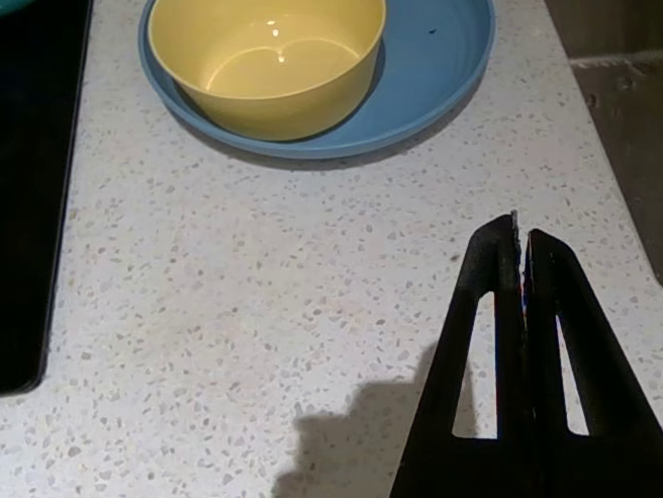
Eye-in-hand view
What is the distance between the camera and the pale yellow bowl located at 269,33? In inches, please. About 15.4in.
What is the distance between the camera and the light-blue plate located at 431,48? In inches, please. About 14.9in.
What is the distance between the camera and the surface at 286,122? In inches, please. About 13.4in.
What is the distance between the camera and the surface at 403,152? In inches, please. About 13.7in.
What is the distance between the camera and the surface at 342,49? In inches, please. About 15.1in.
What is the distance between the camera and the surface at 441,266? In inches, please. About 12.2in.
